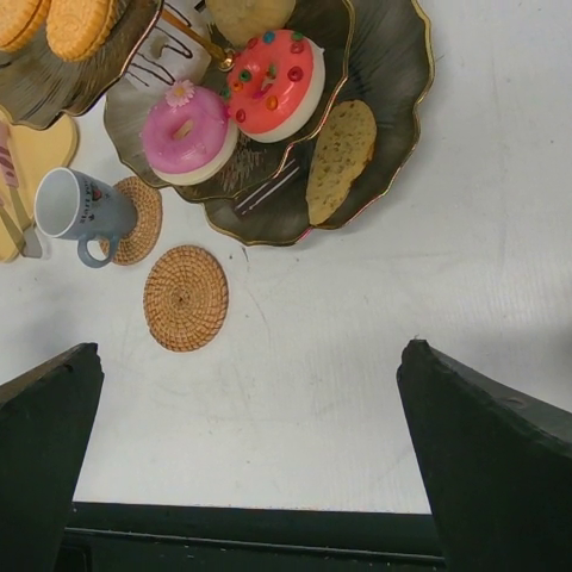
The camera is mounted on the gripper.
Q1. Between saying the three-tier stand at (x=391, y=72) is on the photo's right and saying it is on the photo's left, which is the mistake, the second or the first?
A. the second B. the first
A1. A

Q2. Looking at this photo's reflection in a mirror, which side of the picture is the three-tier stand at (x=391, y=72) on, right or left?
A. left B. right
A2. A

